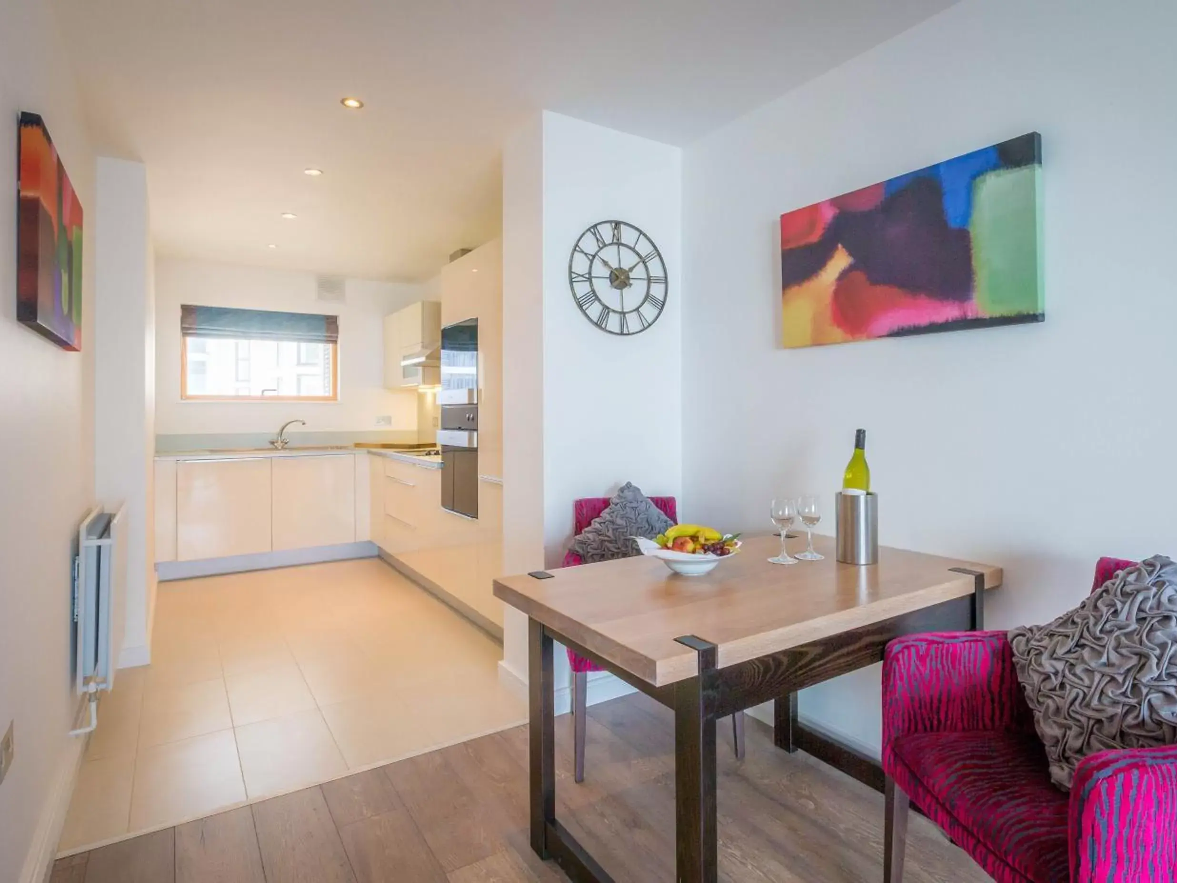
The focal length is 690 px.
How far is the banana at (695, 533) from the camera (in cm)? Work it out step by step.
Edge pixels: (659, 536), (721, 532)
Real span ≈ 17.2 cm
Span in pixels = √((721 - 659)² + (536 - 532)²) = 62 px
Depth = focal length · real span / span in pixels = 690 · 17.2 / 62 = 191.4 cm
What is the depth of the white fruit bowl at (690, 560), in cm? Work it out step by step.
Edge pixels: (634, 540), (732, 557)
Real span ≈ 25.4 cm
Span in pixels = √((732 - 634)² + (557 - 540)²) = 99 px
Depth = focal length · real span / span in pixels = 690 · 25.4 / 99 = 177.0 cm
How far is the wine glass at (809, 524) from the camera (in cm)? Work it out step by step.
Edge pixels: (810, 496), (810, 560)
Real span ≈ 18.4 cm
Span in pixels = 560 - 496 = 64 px
Depth = focal length · real span / span in pixels = 690 · 18.4 / 64 = 198.4 cm
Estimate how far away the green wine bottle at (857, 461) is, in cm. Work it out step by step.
Edge pixels: (857, 429), (857, 491)
Real span ≈ 18.8 cm
Span in pixels = 491 - 429 = 62 px
Depth = focal length · real span / span in pixels = 690 · 18.8 / 62 = 209.2 cm
